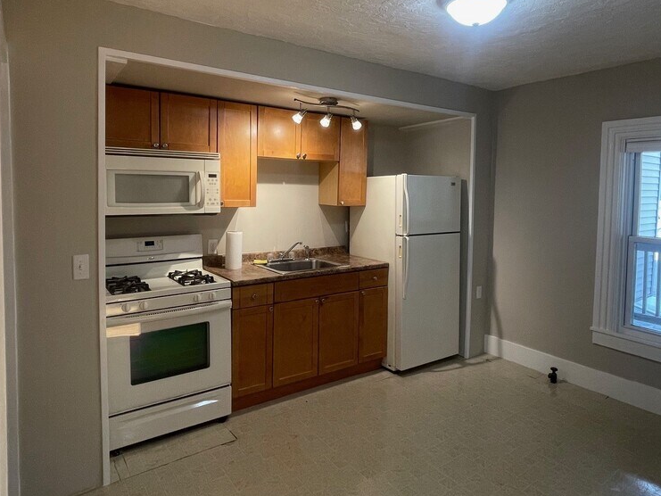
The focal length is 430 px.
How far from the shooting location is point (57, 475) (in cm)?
226

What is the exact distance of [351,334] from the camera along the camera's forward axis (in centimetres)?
355

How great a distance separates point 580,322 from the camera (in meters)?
3.49

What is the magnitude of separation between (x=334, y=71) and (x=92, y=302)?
201cm

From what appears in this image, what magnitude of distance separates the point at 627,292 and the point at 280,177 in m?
2.87

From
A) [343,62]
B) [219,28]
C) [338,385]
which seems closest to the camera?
[219,28]

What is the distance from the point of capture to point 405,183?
345cm

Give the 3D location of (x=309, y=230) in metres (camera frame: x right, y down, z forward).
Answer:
(-0.20, -0.18, 4.03)

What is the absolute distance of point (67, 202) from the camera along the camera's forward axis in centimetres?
212

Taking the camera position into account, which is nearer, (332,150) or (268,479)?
(268,479)

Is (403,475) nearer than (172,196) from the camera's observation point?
Yes

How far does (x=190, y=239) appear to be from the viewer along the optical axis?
10.7 feet

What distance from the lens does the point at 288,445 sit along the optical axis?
9.00 feet

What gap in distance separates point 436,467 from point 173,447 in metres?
1.54

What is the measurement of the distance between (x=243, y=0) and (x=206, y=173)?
1.24 metres

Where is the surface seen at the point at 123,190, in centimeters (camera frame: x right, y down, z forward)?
(-130, -38, 273)

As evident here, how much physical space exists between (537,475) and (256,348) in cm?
184

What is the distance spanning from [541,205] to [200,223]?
283 centimetres

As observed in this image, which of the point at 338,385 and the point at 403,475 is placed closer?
the point at 403,475

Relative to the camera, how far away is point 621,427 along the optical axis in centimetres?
295

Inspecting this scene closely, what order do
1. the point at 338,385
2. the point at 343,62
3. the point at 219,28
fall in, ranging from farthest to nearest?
the point at 338,385, the point at 343,62, the point at 219,28

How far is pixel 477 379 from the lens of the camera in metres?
3.66

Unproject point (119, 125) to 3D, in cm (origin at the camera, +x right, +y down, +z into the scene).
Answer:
(-131, -78, 266)
